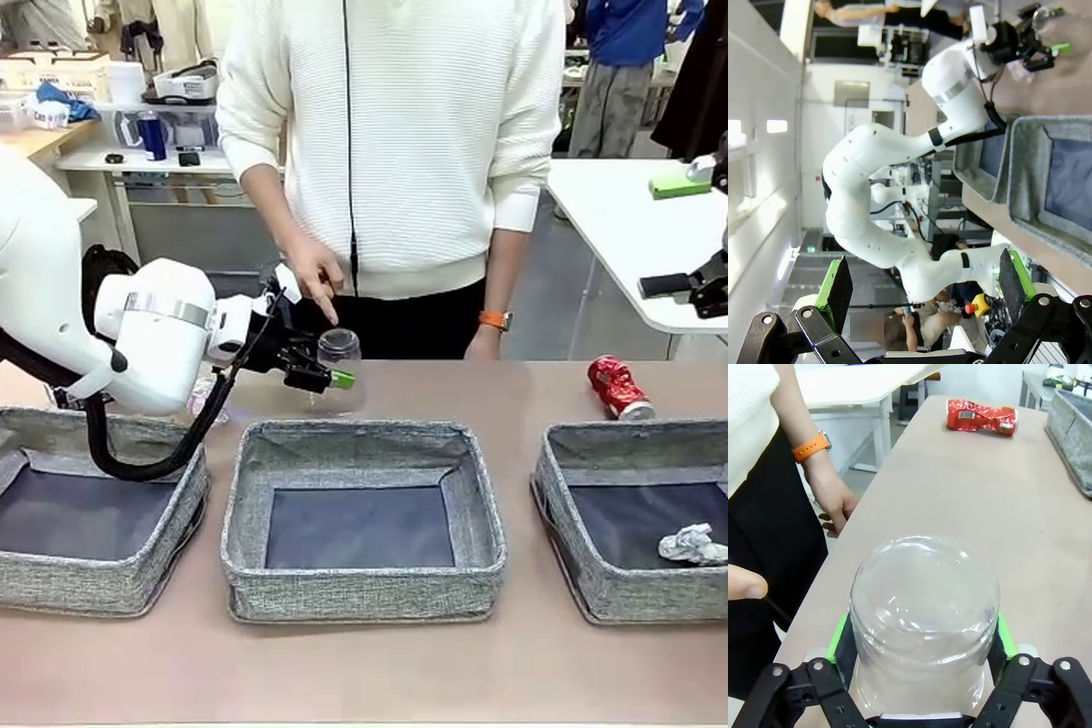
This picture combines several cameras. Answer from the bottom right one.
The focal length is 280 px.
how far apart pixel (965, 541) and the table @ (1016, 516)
Looks like 7.6 centimeters.
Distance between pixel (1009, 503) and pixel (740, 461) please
I'd say 29.4 centimeters.
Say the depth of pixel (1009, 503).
The depth is 30.6 centimeters.
